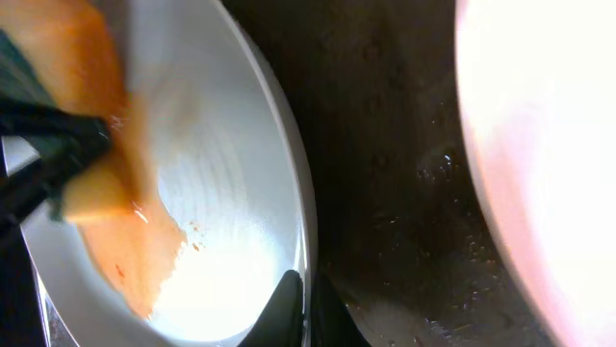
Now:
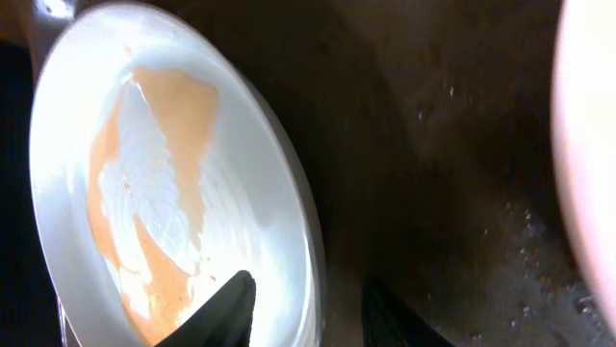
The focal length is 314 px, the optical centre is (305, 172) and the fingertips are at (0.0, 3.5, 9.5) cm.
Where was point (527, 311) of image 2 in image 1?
[476, 295]
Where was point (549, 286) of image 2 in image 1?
[494, 269]
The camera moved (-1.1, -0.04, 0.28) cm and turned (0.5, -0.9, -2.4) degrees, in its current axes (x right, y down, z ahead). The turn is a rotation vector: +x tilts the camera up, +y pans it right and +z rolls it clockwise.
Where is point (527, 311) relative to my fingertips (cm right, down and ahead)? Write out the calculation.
Same point in image 1: (476, 295)
Lens distortion: small
Corrected for the turn = (476, 295) rotated by (-0.5, 0.9, 2.4) degrees = (478, 307)
Disparity in x = 478 - 527 = -49 px
Pixels from centre = 478 - 305 = 173 px
Depth = (focal length * move right - pixels from centre * move ahead) / disparity = (314 * (-1.1) - 173 * 0.28) / (-49) = (-345.4 - 48.44) / (-49) = -393.84 / (-49) = 8.0 cm
Right of the camera = (x - centre x) * depth / focal length = (527 - 305) * 8.0 / 314 = 5.7 cm
Down from the camera = (y - centre y) * depth / focal length = (311 - 172) * 8.0 / 314 = 3.5 cm
From the fingertips = (right, down, depth) - fingertips = (5.7, 3.5, 8.0) - (0.0, 3.5, 9.5) = (5.7, 0.0, -1.5) cm
If I closed now, would that point be between the fingertips? no
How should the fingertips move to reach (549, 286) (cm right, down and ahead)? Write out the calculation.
Same point in image 1: (494, 269)
Lens distortion: small
Corrected for the turn = (494, 269) rotated by (-0.5, 0.9, 2.4) degrees = (497, 281)
Disparity in x = 497 - 549 = -52 px
Pixels from centre = 497 - 305 = 192 px
Depth = (focal length * move right - pixels from centre * move ahead) / disparity = (314 * (-1.1) - 192 * 0.28) / (-52) = (-345.4 - 53.76) / (-52) = -399.16 / (-52) = 7.7 cm
Right of the camera = (x - centre x) * depth / focal length = (549 - 305) * 7.7 / 314 = 6.0 cm
Down from the camera = (y - centre y) * depth / focal length = (286 - 172) * 7.7 / 314 = 2.8 cm
From the fingertips = (right, down, depth) - fingertips = (6.0, 2.8, 7.7) - (0.0, 3.5, 9.5) = (6.0, -0.7, -1.8) cm
If I closed now, would that point be between the fingertips? no
